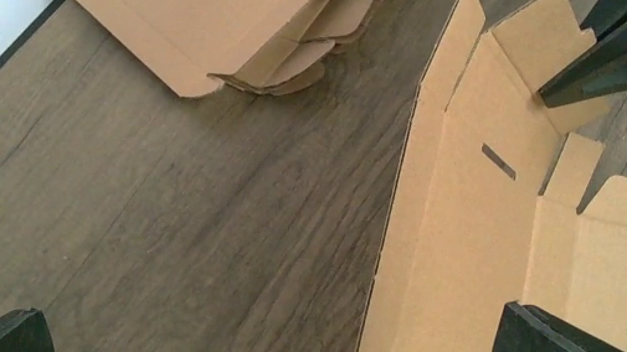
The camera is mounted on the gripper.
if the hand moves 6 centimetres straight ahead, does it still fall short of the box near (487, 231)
yes
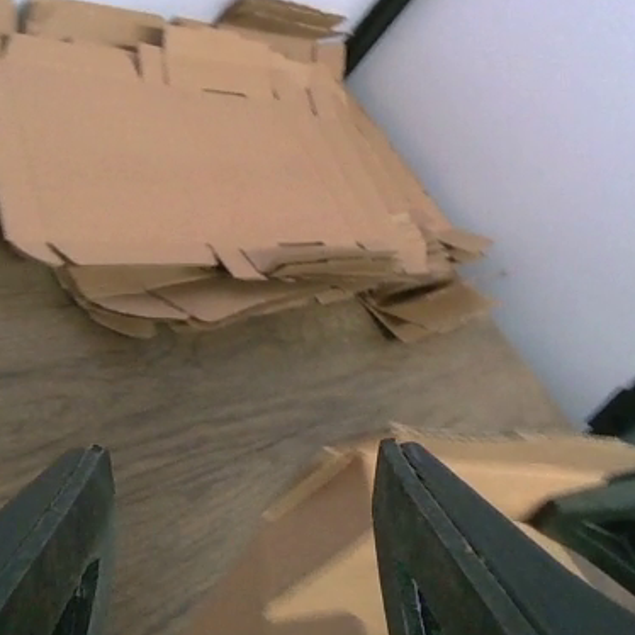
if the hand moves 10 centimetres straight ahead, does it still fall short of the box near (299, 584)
no
